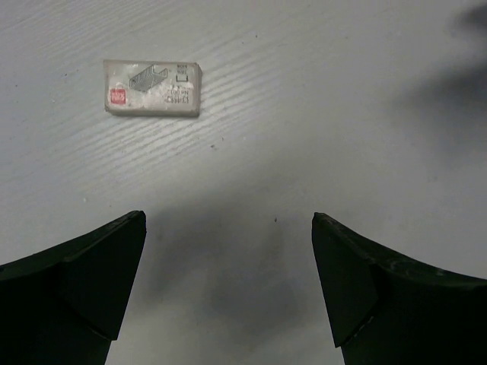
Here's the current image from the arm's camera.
end effector lateral offset to the small white staple box near (141, 87): 53 millimeters to the left
viewer distance to the small white staple box near (141, 87): 176 millimeters
